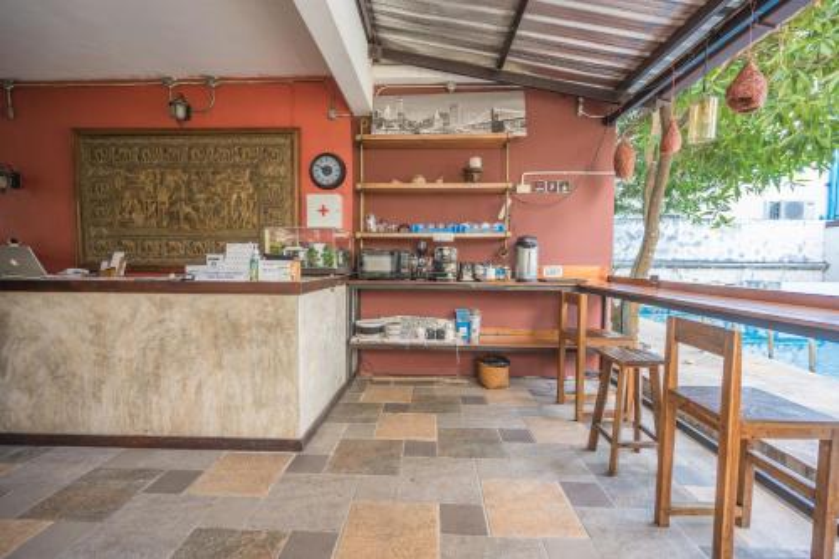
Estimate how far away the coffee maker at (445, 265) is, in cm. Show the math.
Endpoints: (445, 245), (445, 281)
True size: about 32.5 cm
Size in the image = 281 - 245 = 36 px
Focal length: about 410 px
Distance = focal length * true size / size in the image = 410 * 32.5 / 36 = 370.1 cm
